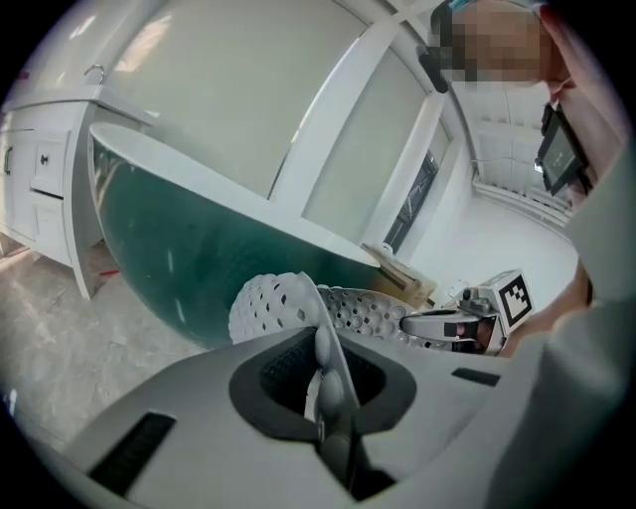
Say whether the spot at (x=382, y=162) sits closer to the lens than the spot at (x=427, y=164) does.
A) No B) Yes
B) Yes
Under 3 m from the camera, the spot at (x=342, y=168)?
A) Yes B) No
A) Yes
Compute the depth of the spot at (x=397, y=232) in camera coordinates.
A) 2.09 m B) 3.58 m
A) 2.09 m
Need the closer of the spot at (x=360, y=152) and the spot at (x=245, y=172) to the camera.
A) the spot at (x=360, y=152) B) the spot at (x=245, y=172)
B) the spot at (x=245, y=172)
